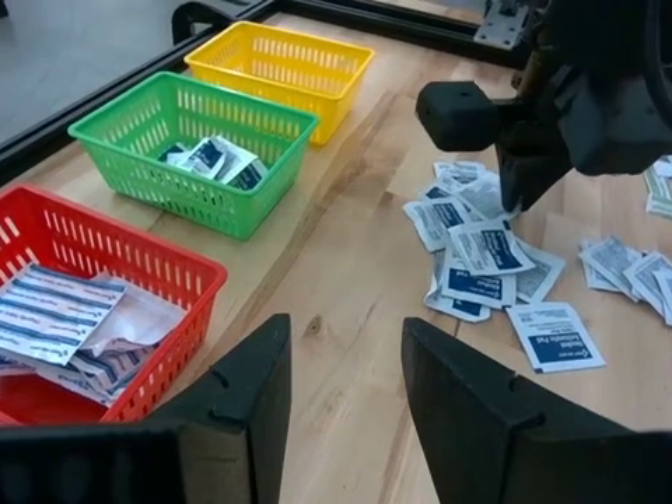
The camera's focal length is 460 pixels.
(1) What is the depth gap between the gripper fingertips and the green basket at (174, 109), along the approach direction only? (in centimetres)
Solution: 32.2 centimetres along the approach axis.
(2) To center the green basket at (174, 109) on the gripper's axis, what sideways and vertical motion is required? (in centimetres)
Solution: Go 13.1 centimetres left and 4.1 centimetres up.
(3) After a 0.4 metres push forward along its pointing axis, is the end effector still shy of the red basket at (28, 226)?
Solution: no
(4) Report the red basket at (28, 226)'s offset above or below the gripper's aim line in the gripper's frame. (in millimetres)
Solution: Shift 23 millimetres down.
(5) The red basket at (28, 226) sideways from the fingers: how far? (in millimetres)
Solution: About 187 millimetres left.
